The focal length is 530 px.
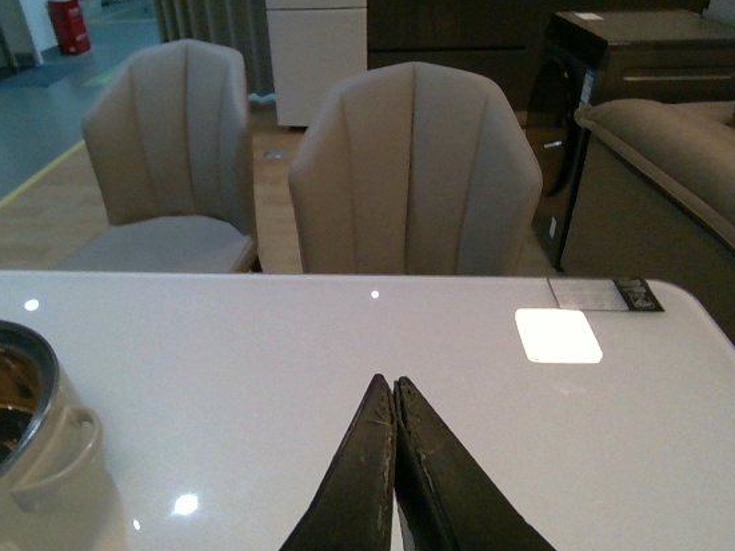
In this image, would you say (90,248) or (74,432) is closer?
(74,432)

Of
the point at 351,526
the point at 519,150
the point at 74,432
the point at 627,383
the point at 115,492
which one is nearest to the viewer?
the point at 351,526

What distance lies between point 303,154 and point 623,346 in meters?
0.635

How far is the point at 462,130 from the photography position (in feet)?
3.384

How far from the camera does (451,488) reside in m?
0.072

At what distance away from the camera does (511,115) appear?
1.022 m

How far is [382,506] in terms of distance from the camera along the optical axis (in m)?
0.068

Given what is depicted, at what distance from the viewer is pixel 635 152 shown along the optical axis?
1462mm

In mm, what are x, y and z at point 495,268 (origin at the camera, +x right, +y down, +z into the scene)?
(258, -13, 1084)

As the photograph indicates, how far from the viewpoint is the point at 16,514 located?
0.329 metres

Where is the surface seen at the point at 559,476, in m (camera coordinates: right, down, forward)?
(0.182, 0.191, 0.508)

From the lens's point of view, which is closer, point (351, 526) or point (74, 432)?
point (351, 526)

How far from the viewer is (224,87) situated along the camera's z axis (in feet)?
4.138

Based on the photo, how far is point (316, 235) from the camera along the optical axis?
3.430ft

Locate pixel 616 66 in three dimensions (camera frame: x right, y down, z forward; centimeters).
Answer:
(79.7, -67.0, 171.8)

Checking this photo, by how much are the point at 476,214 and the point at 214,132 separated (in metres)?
0.698

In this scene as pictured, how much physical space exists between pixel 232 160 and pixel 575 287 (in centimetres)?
92.0

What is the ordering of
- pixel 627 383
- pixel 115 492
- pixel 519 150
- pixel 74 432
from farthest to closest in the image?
pixel 519 150, pixel 627 383, pixel 115 492, pixel 74 432

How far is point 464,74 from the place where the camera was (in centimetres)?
101.6

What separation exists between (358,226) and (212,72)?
55.2 cm

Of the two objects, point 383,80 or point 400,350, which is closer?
point 400,350

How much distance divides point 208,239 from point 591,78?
1352mm

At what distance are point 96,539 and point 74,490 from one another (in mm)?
101
